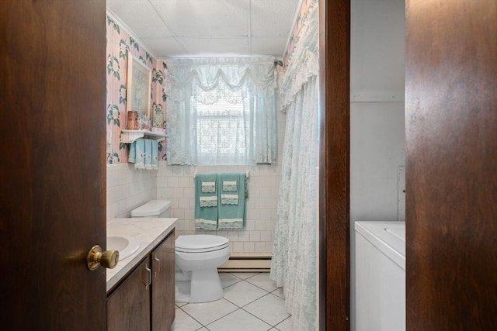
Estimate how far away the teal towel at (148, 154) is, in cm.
244.7
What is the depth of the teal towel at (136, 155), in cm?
233.0
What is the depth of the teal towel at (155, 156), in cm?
256.8
